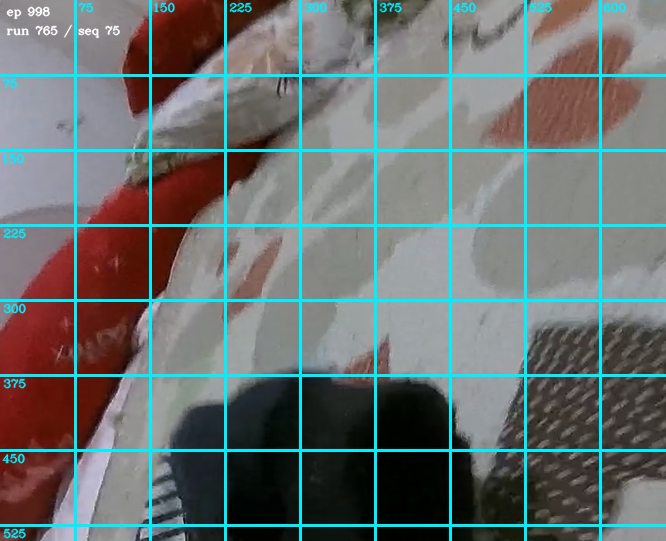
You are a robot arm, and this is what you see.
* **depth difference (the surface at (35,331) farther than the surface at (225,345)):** 370 mm
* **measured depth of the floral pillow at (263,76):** 712 mm
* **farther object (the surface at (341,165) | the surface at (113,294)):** the surface at (113,294)
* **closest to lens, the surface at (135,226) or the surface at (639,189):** the surface at (639,189)
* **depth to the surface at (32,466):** 755 mm
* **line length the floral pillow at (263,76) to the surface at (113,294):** 406 mm
